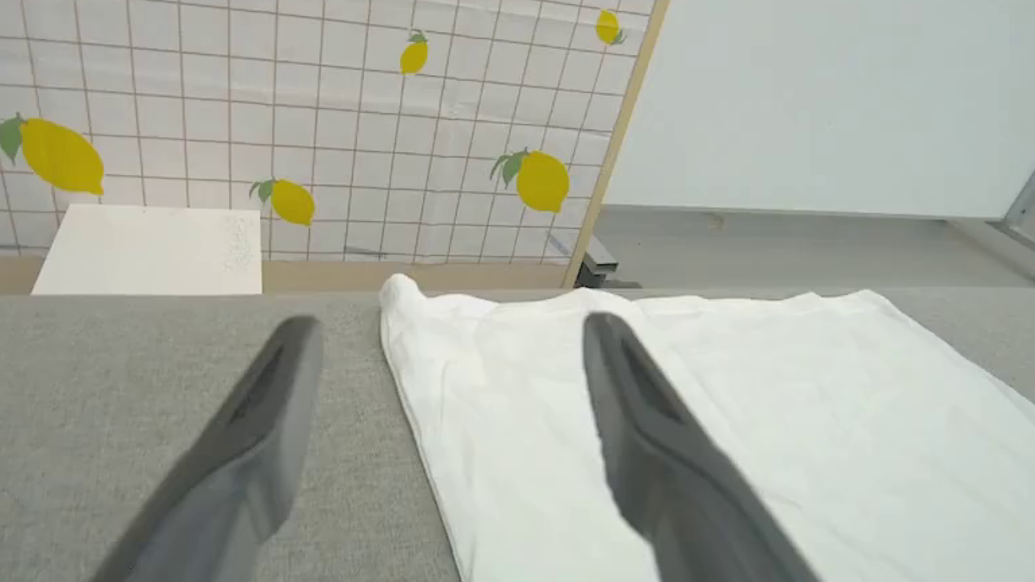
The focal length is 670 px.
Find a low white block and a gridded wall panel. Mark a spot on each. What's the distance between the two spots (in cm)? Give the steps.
Low white block: at (150, 251), depth ≈ 74.0 cm
Gridded wall panel: at (103, 31), depth ≈ 68.4 cm
Gap across the image ≈ 22.7 cm
Depth gap = 74.0 − 68.4 = 5.6 cm
Straight-line distance = √(gap across the image² + depth gap²) = √(22.7² + 5.6²) = 23.4 cm
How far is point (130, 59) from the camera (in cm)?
70.8
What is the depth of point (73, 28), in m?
0.676
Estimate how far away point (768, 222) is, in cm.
139.1
